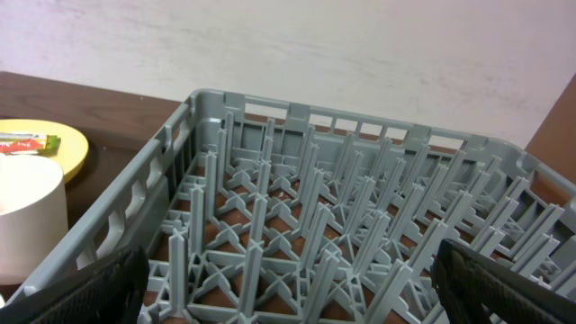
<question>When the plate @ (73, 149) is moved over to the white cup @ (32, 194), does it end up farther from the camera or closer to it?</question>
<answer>closer</answer>
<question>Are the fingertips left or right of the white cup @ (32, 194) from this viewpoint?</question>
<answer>right</answer>
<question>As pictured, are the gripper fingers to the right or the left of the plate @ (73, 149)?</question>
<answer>right</answer>
